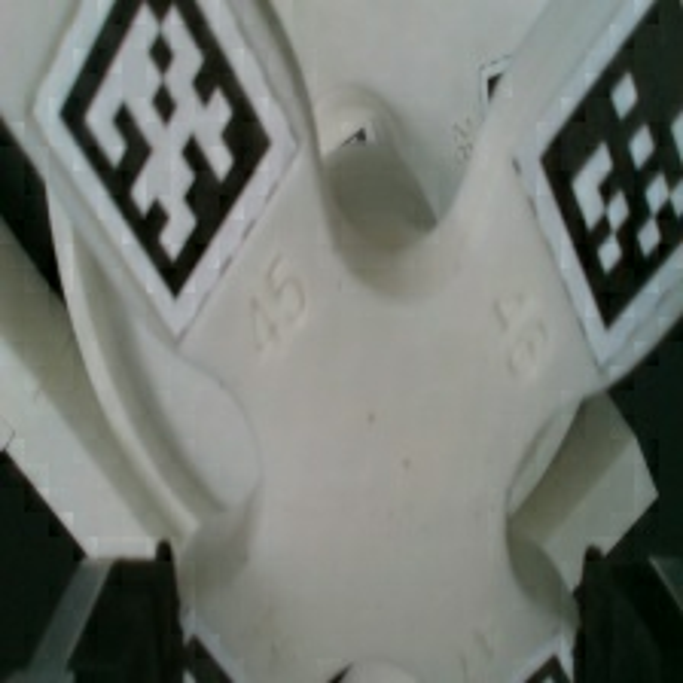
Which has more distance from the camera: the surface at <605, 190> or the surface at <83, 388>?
The surface at <83, 388>.

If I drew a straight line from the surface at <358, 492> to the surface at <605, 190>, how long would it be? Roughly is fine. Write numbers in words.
Four centimetres.

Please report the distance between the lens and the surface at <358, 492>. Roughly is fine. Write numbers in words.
Eight centimetres.

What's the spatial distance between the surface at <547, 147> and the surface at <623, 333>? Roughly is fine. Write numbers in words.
Two centimetres.

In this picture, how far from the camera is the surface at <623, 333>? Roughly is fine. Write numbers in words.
Seven centimetres.

